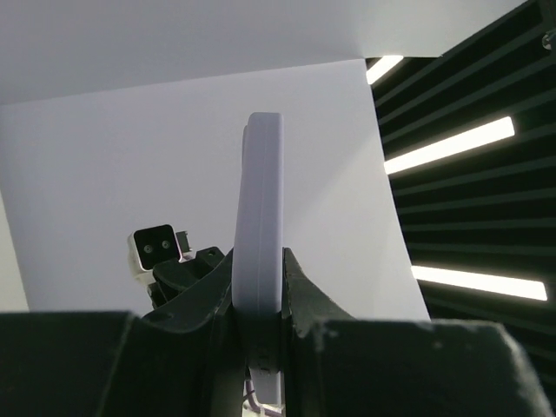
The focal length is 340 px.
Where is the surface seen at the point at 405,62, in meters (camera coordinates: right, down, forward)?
(0.943, -1.098, 2.476)

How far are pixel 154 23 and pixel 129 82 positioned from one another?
22.4 cm

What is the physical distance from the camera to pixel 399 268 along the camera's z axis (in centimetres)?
96.9

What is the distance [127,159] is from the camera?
78.3 centimetres

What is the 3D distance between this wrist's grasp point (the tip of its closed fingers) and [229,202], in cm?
70.0

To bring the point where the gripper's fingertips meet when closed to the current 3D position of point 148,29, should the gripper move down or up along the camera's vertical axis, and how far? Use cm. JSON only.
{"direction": "up", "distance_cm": 34.2}

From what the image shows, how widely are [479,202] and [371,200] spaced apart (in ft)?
5.111

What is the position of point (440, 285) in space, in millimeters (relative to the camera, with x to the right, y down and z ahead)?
(1310, 583, 2714)

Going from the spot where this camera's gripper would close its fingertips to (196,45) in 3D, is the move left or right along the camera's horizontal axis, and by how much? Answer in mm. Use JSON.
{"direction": "left", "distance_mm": 156}

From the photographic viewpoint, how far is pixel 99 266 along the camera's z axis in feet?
2.451

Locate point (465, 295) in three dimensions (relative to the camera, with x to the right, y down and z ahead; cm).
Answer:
(138.5, 61.1, 248.2)

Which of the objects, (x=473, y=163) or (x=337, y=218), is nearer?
(x=337, y=218)

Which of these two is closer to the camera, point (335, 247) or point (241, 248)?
point (241, 248)

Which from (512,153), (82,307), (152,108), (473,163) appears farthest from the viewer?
(473,163)

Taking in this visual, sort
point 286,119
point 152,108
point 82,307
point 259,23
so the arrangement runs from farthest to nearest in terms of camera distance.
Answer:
point 286,119 → point 152,108 → point 82,307 → point 259,23

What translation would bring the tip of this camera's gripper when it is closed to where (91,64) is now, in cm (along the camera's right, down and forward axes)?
(-35.9, -30.8, 51.7)

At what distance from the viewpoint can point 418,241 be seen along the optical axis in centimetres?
284.2

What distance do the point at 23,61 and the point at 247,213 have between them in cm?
73.5

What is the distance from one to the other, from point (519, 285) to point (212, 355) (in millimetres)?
2451

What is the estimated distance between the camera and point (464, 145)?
2120 millimetres

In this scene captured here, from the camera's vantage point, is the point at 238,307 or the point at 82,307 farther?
the point at 82,307

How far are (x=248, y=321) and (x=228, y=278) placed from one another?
0.060 feet

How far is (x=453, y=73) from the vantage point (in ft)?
6.808

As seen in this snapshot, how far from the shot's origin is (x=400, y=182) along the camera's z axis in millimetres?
2915

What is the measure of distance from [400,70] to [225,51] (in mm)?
2212

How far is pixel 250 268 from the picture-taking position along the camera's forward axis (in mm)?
84

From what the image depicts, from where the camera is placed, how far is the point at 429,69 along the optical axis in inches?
86.84
